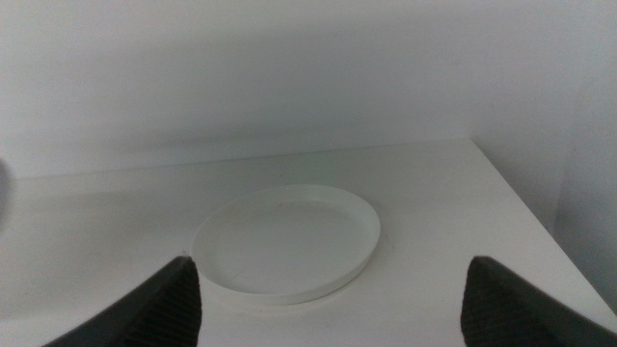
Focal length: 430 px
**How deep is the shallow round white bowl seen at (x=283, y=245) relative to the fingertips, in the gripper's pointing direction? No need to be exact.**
Roughly 0.29 m.

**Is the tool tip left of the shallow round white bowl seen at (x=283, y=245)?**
No.

